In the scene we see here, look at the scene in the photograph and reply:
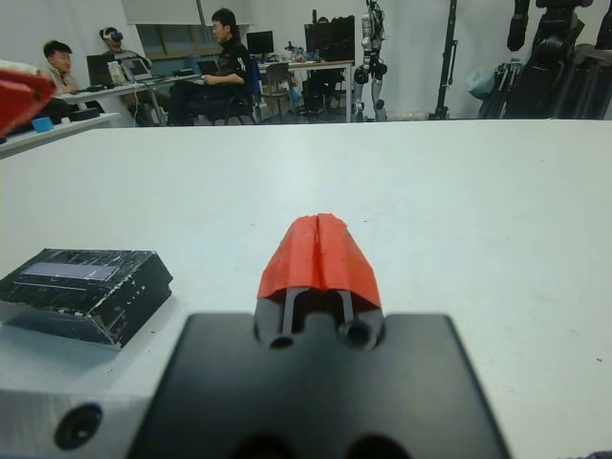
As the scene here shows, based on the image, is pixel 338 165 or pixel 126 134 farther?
pixel 126 134

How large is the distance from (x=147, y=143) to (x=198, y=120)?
6.247 ft

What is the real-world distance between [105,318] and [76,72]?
3.278 metres

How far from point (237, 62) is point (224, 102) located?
1.211 ft

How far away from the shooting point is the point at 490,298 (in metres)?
0.169

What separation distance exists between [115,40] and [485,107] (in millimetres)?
3162

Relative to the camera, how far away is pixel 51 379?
151mm

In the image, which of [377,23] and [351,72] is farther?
[351,72]

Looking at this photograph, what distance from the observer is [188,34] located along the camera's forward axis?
3051mm

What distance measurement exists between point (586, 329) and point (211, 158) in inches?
18.73

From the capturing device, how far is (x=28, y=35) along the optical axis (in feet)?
6.596

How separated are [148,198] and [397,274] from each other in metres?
0.310

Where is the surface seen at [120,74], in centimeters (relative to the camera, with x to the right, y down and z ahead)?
(-147.7, -131.9, 214.1)

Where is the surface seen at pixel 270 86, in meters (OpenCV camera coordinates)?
(-0.432, -1.542, 2.729)

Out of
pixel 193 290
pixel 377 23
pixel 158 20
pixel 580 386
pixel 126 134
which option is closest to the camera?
pixel 580 386

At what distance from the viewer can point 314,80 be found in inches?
114.37

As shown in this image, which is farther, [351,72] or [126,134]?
[351,72]

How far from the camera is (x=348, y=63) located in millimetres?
2407

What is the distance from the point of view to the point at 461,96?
7.216 ft

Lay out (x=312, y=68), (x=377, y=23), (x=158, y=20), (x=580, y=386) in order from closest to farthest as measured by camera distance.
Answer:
(x=580, y=386), (x=377, y=23), (x=312, y=68), (x=158, y=20)

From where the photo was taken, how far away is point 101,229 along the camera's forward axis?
29.0 cm

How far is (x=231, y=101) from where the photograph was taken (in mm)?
2263

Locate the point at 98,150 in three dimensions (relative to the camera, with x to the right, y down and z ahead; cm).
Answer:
(-43.1, -19.3, 56.4)
